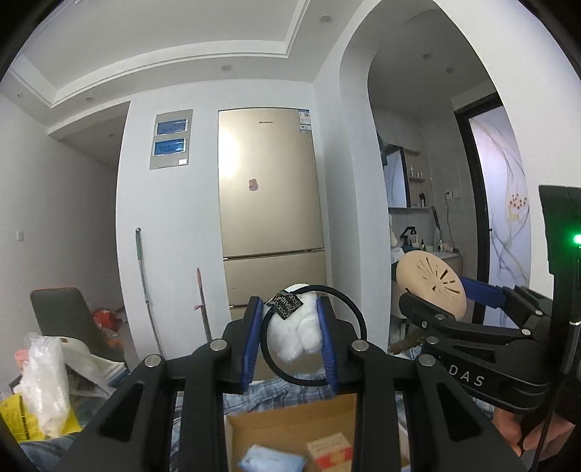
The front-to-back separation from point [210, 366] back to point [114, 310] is 2.41 m.
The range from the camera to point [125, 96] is 1.28 m.
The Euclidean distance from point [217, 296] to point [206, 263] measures 0.25 m.
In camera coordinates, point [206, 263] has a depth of 1.51 m.
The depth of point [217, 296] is 1.53 m.
